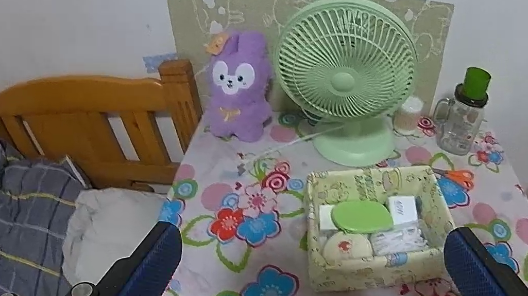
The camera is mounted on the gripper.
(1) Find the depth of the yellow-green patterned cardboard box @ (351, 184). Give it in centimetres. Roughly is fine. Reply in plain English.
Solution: Measured from the camera, the yellow-green patterned cardboard box @ (351, 184) is 48 centimetres away.
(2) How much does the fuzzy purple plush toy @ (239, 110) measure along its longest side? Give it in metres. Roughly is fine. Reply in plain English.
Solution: Physically, the fuzzy purple plush toy @ (239, 110) is about 0.22 metres in length.
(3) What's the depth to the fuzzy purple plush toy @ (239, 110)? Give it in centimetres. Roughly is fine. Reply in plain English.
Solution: The z-distance from the camera to the fuzzy purple plush toy @ (239, 110) is 62 centimetres.
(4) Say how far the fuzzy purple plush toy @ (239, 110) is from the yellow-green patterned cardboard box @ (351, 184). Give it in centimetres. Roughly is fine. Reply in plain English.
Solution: The distance of the fuzzy purple plush toy @ (239, 110) from the yellow-green patterned cardboard box @ (351, 184) is about 28 centimetres.
